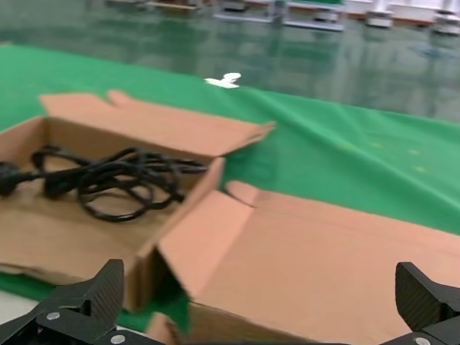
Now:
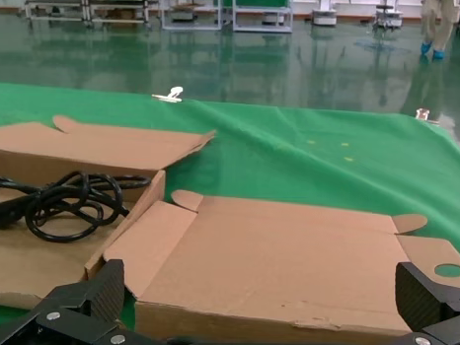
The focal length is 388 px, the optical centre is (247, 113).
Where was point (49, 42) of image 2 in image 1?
[104, 21]
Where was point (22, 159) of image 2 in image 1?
[76, 129]
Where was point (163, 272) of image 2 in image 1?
[221, 272]
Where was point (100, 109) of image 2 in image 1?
[154, 88]
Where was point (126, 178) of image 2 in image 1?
[183, 162]
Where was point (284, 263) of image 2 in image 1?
[356, 279]
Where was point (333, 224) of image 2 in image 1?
[406, 239]
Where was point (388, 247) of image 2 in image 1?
out of view
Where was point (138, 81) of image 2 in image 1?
[186, 66]
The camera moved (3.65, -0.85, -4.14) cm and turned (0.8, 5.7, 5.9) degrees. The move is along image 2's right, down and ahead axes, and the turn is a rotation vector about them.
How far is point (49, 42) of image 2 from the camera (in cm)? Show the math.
Same point in image 1: (104, 21)
Lens distortion: small
With the camera's turn undone = (104, 21) rotated by (-0.8, -5.7, -5.9) degrees = (50, 41)
Shift in x = 50 - 49 = 1 px, too small to triangulate
Depth by eye ≈ 431.0 cm
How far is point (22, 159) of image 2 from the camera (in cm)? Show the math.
Same point in image 1: (76, 129)
Lens distortion: small
With the camera's turn undone = (76, 129) rotated by (-0.8, -5.7, -5.9) degrees = (31, 156)
Shift in x = 31 - 22 = 9 px, too small to triangulate
Depth by eye ≈ 50.0 cm
